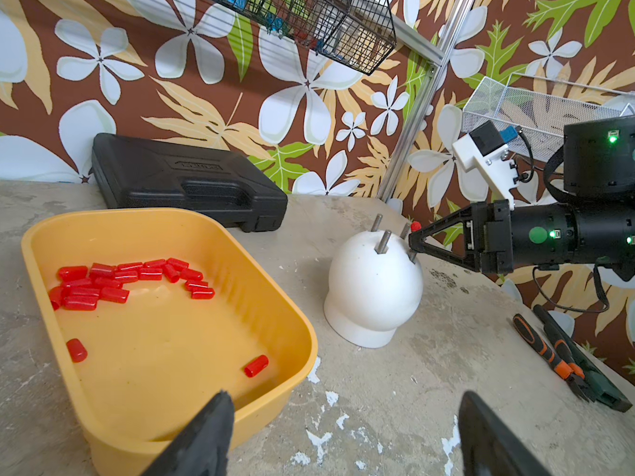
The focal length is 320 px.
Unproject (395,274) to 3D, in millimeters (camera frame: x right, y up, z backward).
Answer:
(87, -38, -348)

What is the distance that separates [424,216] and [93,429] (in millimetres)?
851

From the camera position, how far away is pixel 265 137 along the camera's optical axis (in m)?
0.662

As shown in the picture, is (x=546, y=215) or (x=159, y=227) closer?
(x=546, y=215)

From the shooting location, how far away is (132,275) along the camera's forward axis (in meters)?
0.350

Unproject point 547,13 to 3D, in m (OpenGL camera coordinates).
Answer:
(0.500, 0.457, -0.630)

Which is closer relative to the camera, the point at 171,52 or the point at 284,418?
the point at 284,418

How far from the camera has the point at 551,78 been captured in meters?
0.631

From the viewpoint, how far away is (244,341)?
0.330 m

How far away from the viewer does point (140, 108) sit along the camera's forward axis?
20.32 inches

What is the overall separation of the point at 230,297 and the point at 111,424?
143mm

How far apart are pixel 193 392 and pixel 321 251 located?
309 millimetres

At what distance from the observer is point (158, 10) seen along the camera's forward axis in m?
0.464

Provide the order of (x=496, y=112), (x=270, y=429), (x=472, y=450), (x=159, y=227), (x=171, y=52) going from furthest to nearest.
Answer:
(x=496, y=112) > (x=171, y=52) > (x=159, y=227) > (x=270, y=429) > (x=472, y=450)

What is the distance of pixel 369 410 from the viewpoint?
1.028 feet

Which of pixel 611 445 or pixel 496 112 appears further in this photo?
pixel 496 112

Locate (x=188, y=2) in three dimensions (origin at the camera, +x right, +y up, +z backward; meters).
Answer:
(-0.185, 0.322, -0.477)

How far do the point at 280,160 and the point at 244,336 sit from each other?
45.4 centimetres

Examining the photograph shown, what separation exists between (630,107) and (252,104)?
27.47 inches

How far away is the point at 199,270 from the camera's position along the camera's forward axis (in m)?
0.392

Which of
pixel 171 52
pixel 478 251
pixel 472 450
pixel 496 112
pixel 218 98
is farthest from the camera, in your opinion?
pixel 496 112

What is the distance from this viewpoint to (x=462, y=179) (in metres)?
0.802

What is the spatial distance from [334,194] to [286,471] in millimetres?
686
